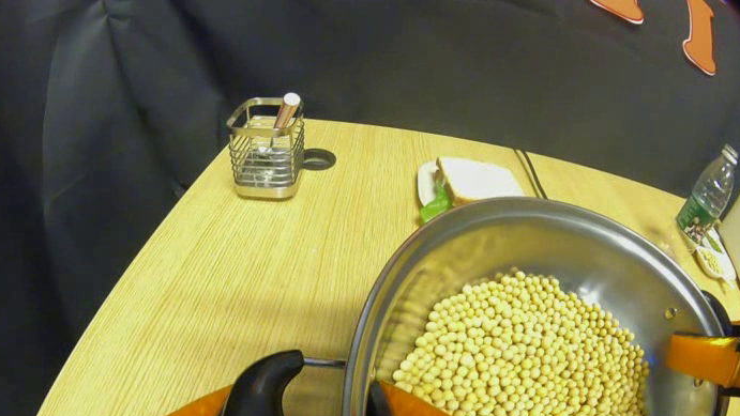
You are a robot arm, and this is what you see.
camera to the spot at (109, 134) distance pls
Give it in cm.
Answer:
43.5
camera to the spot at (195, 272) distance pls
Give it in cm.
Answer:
25.5
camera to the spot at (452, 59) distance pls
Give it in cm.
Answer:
48.8
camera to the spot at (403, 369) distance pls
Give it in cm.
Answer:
17.3
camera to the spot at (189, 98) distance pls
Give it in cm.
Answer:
53.4
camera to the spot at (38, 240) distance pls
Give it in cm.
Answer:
30.6
